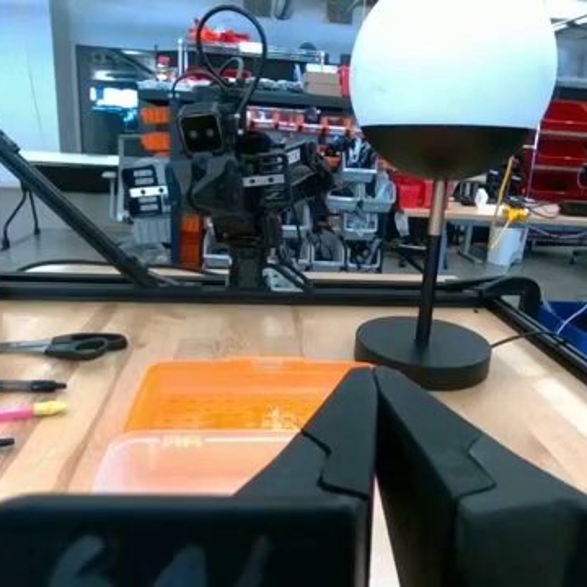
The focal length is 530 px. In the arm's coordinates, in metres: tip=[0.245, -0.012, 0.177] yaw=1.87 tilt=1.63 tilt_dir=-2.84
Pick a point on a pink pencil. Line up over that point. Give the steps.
Pink pencil: pixel (46, 408)
Where the gripper would land: below the picture
Offset right in the picture: about -0.228 m
Offset up in the picture: about 0.291 m
Picture right, in the arm's axes = (cos(yaw), sin(yaw)) = (cos(1.87), sin(1.87)) = (-0.295, 0.956)
Picture up, in the arm's axes = (-sin(yaw), cos(yaw)) = (-0.956, -0.295)
Move = offset right * picture right + offset up * picture up = -0.228 * (-0.295, 0.956) + 0.291 * (-0.956, -0.295) = (-0.211, -0.304) m
Target = tip + move = (0.245, -0.012) + (-0.211, -0.304) = (0.034, -0.316) m
Length of the move = sqrt((-0.211)^2 + (-0.304)^2) = 0.370 m
Lined up to begin with (within 0.02 m)? 0.370 >= 0.02, so no
